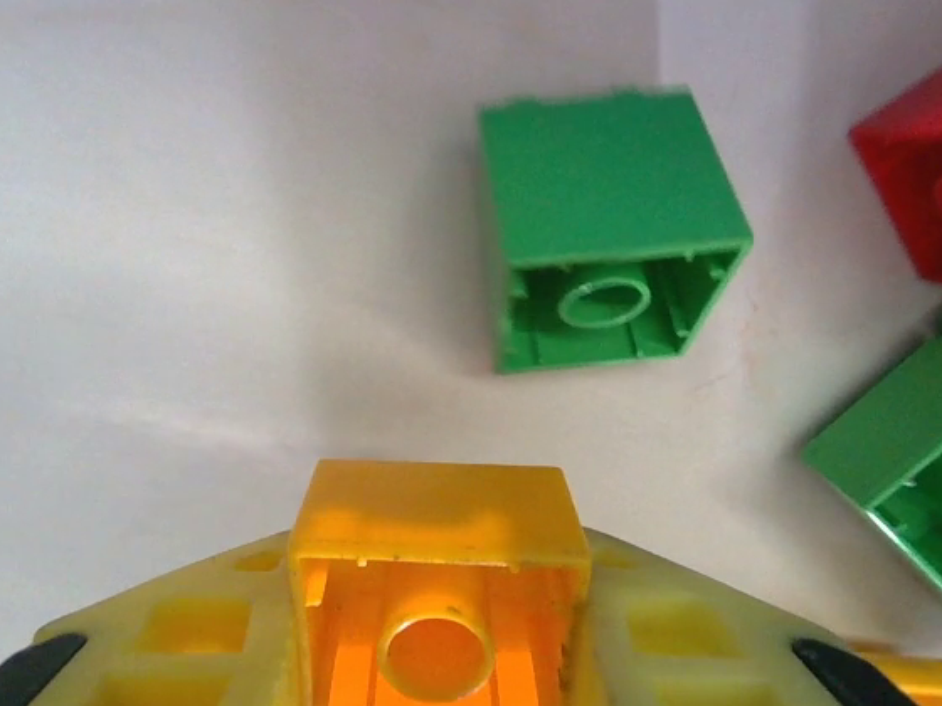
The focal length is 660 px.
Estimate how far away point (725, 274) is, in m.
0.087
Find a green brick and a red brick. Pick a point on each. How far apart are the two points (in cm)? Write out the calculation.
Green brick: at (608, 229), depth ≈ 8.2 cm
Red brick: at (927, 153), depth ≈ 9.7 cm
Difference across the image ≈ 5.4 cm
Depth difference = 9.7 − 8.2 = 1.5 cm
Total distance = √(difference across the image² + depth difference²) = √(5.4² + 1.5²) = 5.6 cm
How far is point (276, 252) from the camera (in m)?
0.111
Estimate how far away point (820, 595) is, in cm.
13.3
